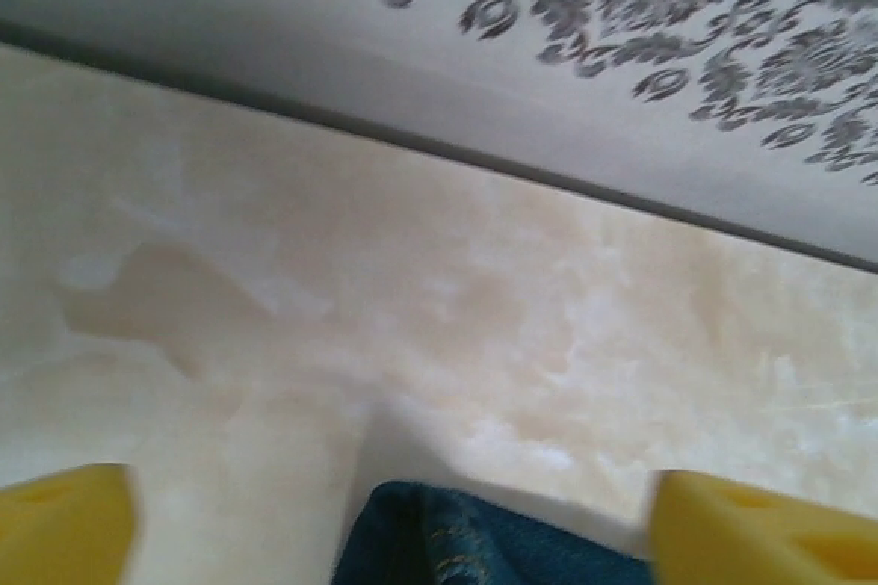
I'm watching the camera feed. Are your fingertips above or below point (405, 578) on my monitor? above
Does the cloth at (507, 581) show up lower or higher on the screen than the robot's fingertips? lower
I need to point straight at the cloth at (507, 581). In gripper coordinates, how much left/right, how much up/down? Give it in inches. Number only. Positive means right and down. (1.1, 2.2)
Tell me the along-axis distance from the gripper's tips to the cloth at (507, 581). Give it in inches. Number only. 1.1
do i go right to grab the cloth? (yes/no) yes
